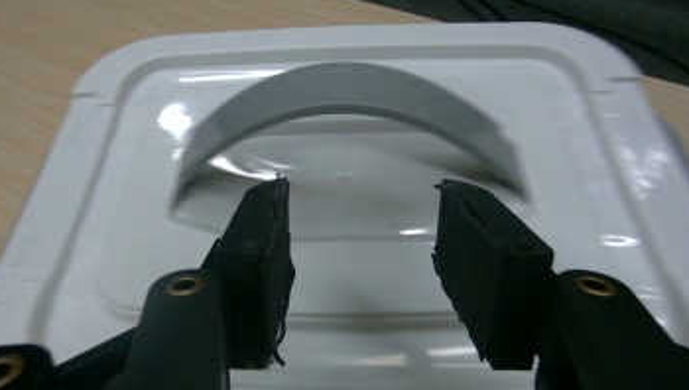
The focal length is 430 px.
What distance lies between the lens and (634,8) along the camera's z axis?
1.382 metres

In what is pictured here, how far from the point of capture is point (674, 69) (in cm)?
123.7

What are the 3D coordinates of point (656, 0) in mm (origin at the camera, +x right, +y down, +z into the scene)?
(1008, -628, 1399)

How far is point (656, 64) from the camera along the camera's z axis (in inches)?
49.26

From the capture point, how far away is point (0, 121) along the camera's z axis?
0.352 meters

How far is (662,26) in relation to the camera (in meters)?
1.335

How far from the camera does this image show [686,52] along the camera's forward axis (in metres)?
1.276

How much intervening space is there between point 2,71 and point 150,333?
1.511 feet

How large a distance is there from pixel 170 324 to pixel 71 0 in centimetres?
51.8

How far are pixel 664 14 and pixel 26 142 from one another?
1.713m

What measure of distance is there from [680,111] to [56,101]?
518mm

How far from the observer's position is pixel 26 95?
0.368 m

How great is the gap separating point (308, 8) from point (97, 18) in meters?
0.217

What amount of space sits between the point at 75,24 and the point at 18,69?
0.238ft

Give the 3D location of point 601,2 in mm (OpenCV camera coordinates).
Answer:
(835, -626, 1400)

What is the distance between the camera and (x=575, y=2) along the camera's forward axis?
1.403m

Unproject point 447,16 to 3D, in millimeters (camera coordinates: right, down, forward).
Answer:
(333, -576, 1377)

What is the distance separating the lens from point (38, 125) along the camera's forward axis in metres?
0.350
